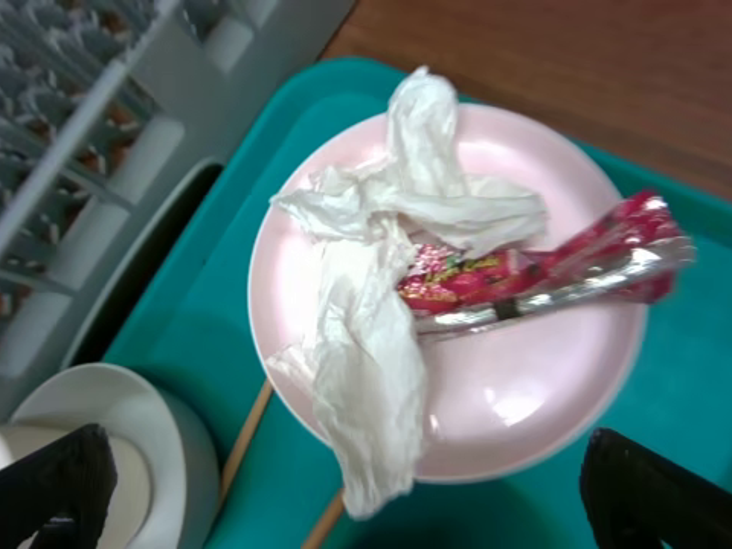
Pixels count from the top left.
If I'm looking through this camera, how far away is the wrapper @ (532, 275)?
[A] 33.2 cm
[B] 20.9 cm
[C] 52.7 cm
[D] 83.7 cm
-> B
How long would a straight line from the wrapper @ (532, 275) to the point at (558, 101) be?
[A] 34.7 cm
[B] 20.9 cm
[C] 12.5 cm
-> C
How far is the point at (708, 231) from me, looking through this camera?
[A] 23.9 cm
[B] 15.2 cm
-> A
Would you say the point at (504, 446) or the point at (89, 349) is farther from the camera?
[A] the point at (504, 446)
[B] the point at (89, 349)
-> B
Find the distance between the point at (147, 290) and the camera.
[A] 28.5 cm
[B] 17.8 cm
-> A
